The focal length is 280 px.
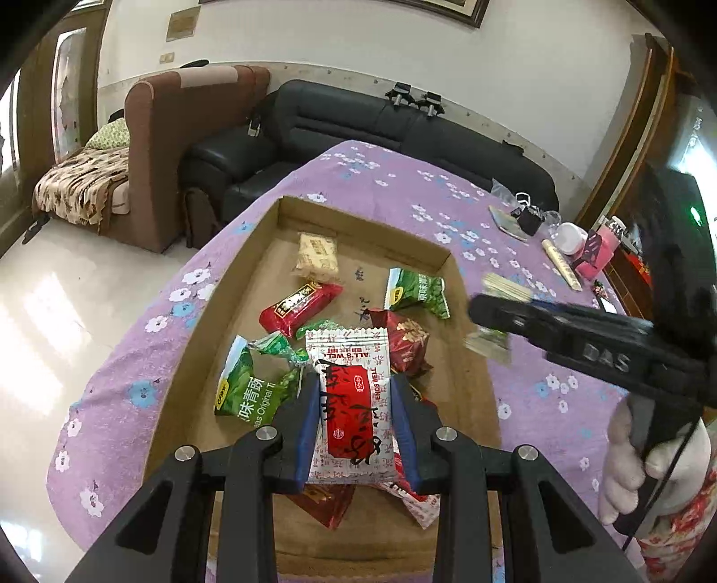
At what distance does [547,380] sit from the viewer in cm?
25.9

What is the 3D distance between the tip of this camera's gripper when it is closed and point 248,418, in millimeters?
63

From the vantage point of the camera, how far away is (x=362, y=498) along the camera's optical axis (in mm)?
144

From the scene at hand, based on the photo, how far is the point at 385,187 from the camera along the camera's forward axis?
1.524ft

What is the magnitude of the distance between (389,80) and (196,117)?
109.3 centimetres

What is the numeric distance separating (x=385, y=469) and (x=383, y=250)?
0.242 meters

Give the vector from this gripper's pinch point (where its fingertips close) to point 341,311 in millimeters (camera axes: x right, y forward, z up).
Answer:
(-11, 107, 34)

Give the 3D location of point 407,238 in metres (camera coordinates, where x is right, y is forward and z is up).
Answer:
(0.057, 0.292, 0.079)

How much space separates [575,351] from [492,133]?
182.0cm

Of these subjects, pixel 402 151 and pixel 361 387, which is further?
pixel 402 151

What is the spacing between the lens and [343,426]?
0.351 feet

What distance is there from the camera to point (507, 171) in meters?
1.267

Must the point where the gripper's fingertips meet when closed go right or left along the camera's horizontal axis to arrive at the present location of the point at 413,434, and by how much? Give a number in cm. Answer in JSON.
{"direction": "right", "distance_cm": 1.9}

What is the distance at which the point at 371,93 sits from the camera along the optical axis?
4.191 ft

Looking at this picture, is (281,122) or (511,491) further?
(281,122)

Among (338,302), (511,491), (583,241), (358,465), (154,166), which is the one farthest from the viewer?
(154,166)

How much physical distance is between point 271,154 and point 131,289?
992 mm

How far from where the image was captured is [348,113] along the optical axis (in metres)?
1.203

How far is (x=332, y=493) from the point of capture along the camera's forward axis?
0.393ft

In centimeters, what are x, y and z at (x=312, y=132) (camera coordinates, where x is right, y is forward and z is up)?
(-23.1, 126.2, 95.9)

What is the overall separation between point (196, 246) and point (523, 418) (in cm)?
152.1

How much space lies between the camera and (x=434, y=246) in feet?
0.973

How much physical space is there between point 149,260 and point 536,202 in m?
2.206

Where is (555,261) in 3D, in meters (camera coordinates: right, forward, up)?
(0.445, 0.488, 0.108)

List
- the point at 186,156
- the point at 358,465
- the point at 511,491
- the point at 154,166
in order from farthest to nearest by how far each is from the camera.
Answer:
the point at 186,156 > the point at 154,166 > the point at 358,465 > the point at 511,491

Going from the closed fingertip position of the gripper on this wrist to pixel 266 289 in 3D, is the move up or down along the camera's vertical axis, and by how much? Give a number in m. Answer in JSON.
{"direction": "up", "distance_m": 0.053}

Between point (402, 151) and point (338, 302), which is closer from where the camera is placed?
point (338, 302)
